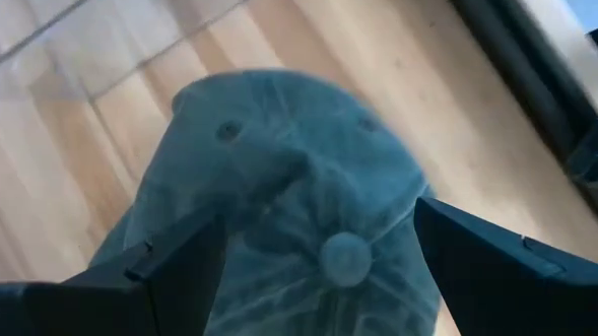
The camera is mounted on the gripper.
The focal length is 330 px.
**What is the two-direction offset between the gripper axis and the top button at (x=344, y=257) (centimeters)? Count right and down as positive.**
[0.5, 1.6]

